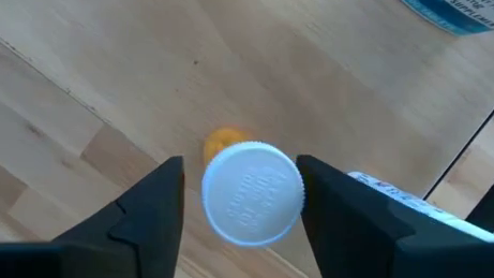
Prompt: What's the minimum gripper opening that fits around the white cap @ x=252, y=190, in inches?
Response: About 1.0 inches

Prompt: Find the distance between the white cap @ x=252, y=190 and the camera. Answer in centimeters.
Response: About 8.6 centimeters

